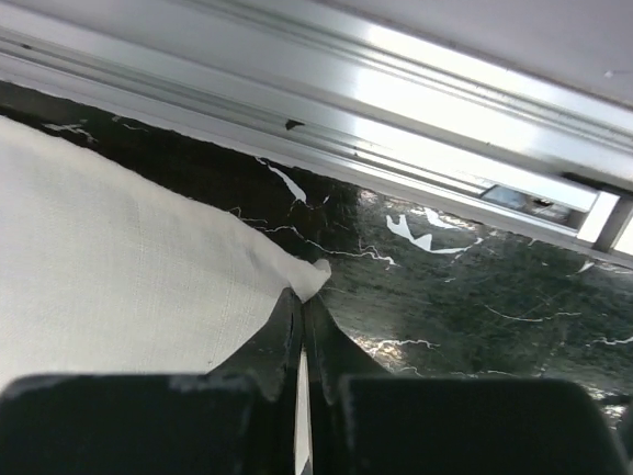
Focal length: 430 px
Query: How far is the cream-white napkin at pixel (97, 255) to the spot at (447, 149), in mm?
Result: They're about 143 mm apart.
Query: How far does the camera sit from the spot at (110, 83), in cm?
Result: 15.6 cm from the camera.
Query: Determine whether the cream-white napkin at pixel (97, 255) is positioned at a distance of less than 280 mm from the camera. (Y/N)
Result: Y
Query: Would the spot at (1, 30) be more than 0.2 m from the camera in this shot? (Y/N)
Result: N
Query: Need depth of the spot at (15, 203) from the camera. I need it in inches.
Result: 6.3 in from the camera.
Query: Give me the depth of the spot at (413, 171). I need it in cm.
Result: It's roughly 17.1 cm from the lens.
